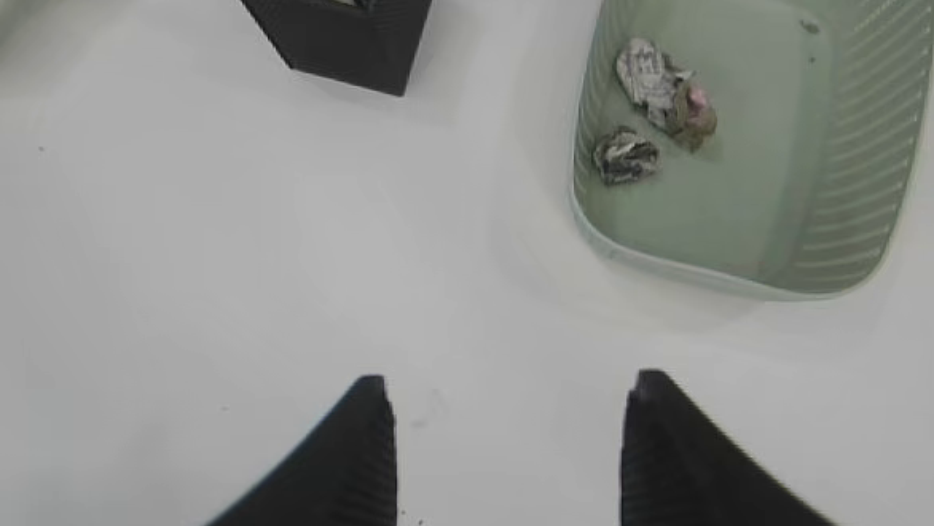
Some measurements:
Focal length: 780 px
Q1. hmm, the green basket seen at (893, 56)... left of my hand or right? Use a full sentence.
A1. To center on the green basket seen at (893, 56), the arm must translate right.

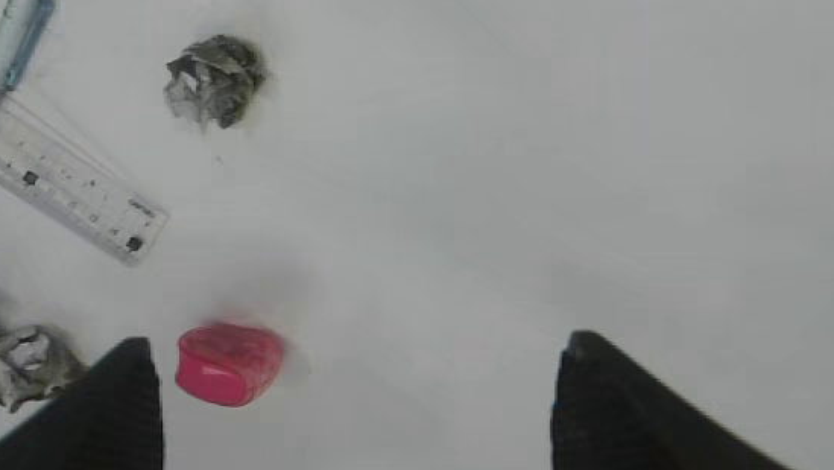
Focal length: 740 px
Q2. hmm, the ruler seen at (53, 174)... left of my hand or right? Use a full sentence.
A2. To center on the ruler seen at (53, 174), the arm must translate left.

